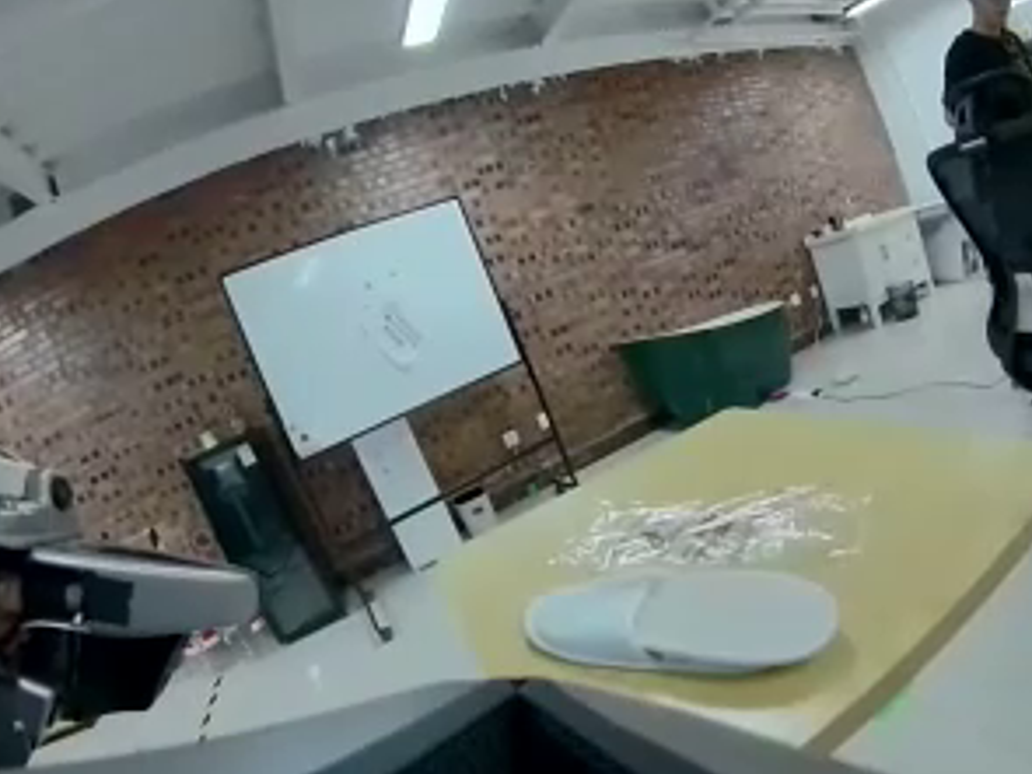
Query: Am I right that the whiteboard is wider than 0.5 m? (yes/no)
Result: Yes
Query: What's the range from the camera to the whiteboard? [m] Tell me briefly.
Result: Around 2.35 m.
